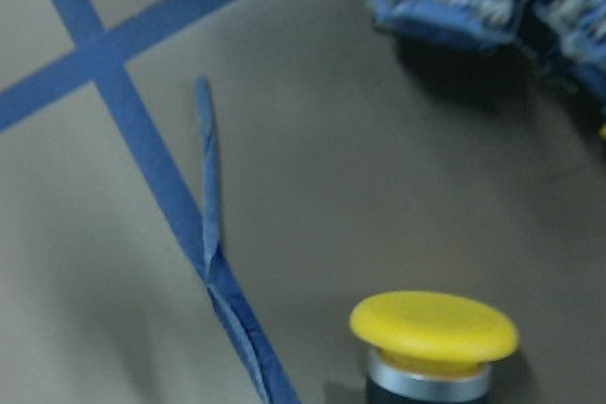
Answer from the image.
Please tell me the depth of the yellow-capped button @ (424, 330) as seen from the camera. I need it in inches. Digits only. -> 5.6
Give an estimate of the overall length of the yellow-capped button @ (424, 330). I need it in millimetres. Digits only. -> 39
